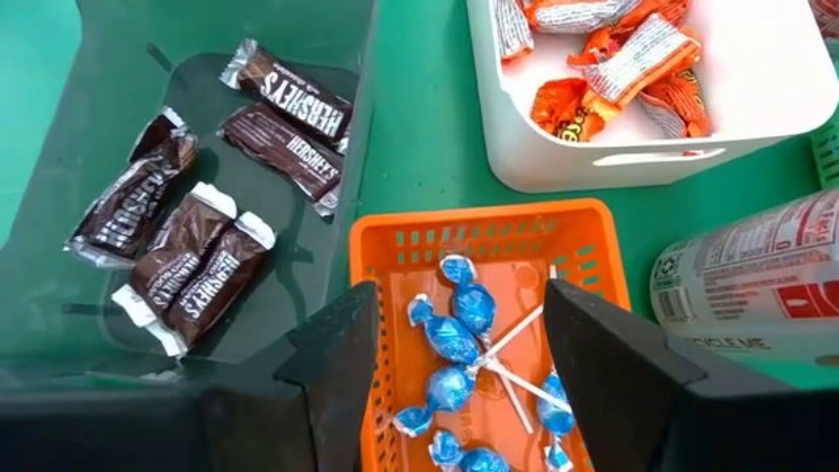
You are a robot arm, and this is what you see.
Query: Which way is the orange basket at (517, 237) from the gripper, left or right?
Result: right
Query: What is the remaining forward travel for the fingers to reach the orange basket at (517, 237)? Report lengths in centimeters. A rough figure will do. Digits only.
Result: 9
